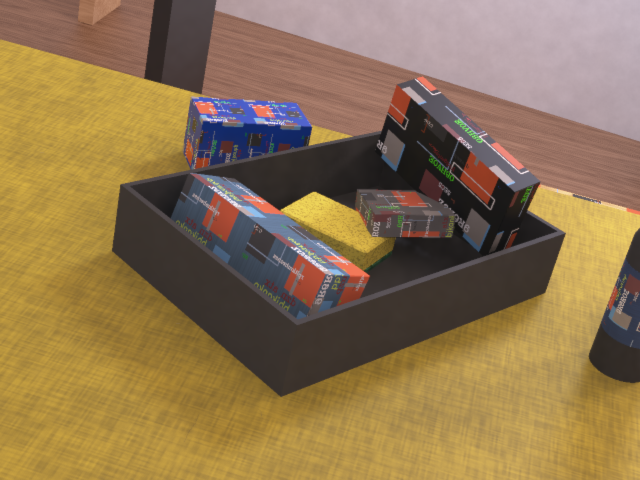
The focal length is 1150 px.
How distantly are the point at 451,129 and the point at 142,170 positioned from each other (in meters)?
0.354

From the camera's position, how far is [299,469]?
35.68 inches

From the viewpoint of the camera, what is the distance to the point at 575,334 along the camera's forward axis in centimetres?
117.0

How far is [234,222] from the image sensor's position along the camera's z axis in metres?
1.069

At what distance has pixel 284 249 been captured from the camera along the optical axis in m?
1.027

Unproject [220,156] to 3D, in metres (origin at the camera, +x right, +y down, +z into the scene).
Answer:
(-0.113, -0.095, 1.301)

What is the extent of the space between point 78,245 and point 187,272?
0.146 m

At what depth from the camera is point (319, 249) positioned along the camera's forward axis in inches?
41.53

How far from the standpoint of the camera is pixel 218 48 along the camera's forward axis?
377.4 centimetres

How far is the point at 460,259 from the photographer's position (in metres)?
1.254

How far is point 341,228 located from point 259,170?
10.8 cm

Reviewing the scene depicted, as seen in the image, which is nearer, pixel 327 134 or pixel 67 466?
pixel 67 466

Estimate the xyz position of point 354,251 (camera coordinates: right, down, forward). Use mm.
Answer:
(35, 12, 1169)

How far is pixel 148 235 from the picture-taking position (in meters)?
1.080

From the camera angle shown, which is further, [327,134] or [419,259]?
[327,134]

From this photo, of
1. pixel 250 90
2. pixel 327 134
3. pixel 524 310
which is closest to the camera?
pixel 524 310

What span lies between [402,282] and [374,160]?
0.210m
